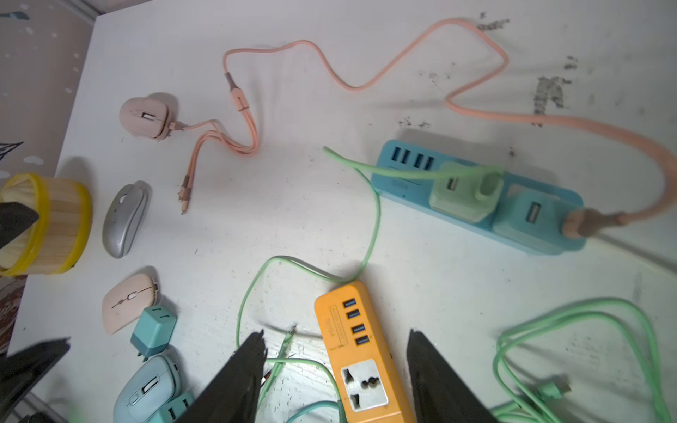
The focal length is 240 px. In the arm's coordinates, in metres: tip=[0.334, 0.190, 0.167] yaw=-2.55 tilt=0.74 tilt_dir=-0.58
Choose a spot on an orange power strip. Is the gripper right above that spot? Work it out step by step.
Orange power strip: pixel (363, 365)
Going straight down, the gripper lands at: (389, 294)
Gap right in the image ≈ -0.021 m
Gap up in the image ≈ -0.053 m
Image right, in the arm's axes = (cos(yaw), sin(yaw)) = (cos(-2.55), sin(-2.55)) = (-0.830, -0.558)
Image up, in the arm's axes = (-sin(yaw), cos(yaw)) = (0.558, -0.830)
Move = gap right × image right + gap up × image up = -0.021 × (-0.830, -0.558) + (-0.053) × (0.558, -0.830) = (-0.012, 0.056) m
Goal = tip + move = (0.334, 0.190) + (-0.012, 0.056) = (0.322, 0.246) m
Distance to move = √((-0.012)² + 0.056²) = 0.057 m
Lined up (within 0.02 m)? 0.057 ≥ 0.02, so no
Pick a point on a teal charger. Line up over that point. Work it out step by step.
Teal charger: pixel (156, 323)
Going straight down, the gripper lands at: (389, 294)
Gap right in the image ≈ -0.295 m
Gap up in the image ≈ -0.045 m
Image right, in the arm's axes = (cos(yaw), sin(yaw)) = (cos(-2.55), sin(-2.55)) = (-0.830, -0.558)
Image up, in the arm's axes = (-sin(yaw), cos(yaw)) = (0.558, -0.830)
Move = gap right × image right + gap up × image up = -0.295 × (-0.830, -0.558) + (-0.045) × (0.558, -0.830) = (0.220, 0.202) m
Goal = tip + move = (0.334, 0.190) + (0.220, 0.202) = (0.554, 0.392) m
Distance to move = √(0.220² + 0.202²) = 0.299 m
Lined up already (within 0.02 m)? 0.299 ≥ 0.02, so no
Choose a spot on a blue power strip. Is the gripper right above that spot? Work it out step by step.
Blue power strip: pixel (405, 191)
Going straight down, the gripper lands at: (389, 294)
Gap right in the image ≈ 0.023 m
Gap up in the image ≈ 0.090 m
Image right, in the arm's axes = (cos(yaw), sin(yaw)) = (cos(-2.55), sin(-2.55)) = (-0.830, -0.558)
Image up, in the arm's axes = (-sin(yaw), cos(yaw)) = (0.558, -0.830)
Move = gap right × image right + gap up × image up = 0.023 × (-0.830, -0.558) + 0.090 × (0.558, -0.830) = (0.031, -0.088) m
Goal = tip + move = (0.334, 0.190) + (0.031, -0.088) = (0.365, 0.102) m
Distance to move = √(0.031² + (-0.088)²) = 0.093 m
Lined up (within 0.02 m)? 0.093 ≥ 0.02, so no
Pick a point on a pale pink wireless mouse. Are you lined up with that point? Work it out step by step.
Pale pink wireless mouse: pixel (132, 295)
Going straight down, the gripper lands at: (389, 294)
Gap right in the image ≈ -0.352 m
Gap up in the image ≈ -0.015 m
Image right, in the arm's axes = (cos(yaw), sin(yaw)) = (cos(-2.55), sin(-2.55)) = (-0.830, -0.558)
Image up, in the arm's axes = (-sin(yaw), cos(yaw)) = (0.558, -0.830)
Move = gap right × image right + gap up × image up = -0.352 × (-0.830, -0.558) + (-0.015) × (0.558, -0.830) = (0.284, 0.209) m
Goal = tip + move = (0.334, 0.190) + (0.284, 0.209) = (0.618, 0.399) m
Distance to move = √(0.284² + 0.209²) = 0.353 m
Lined up (within 0.02 m)? 0.353 ≥ 0.02, so no
